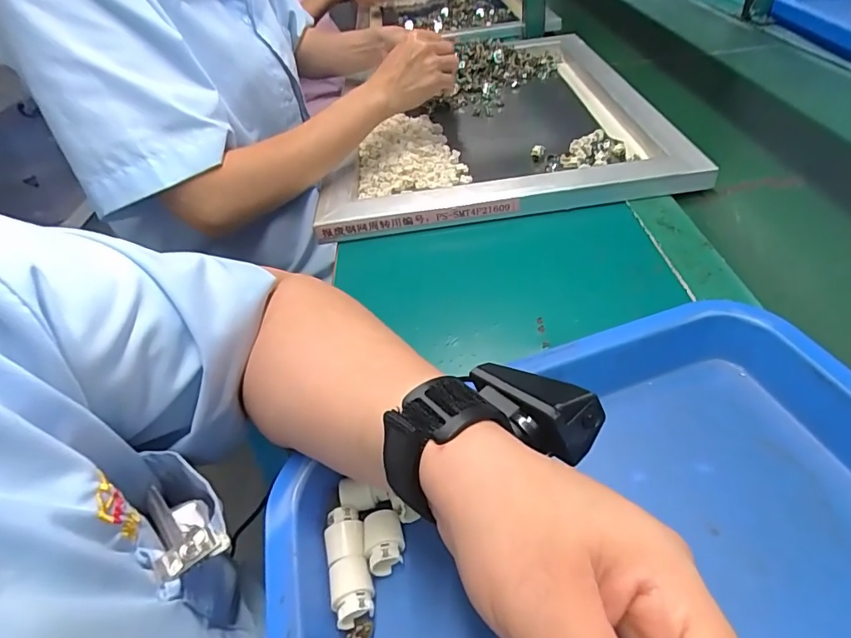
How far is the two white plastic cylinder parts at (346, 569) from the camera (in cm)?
25.6
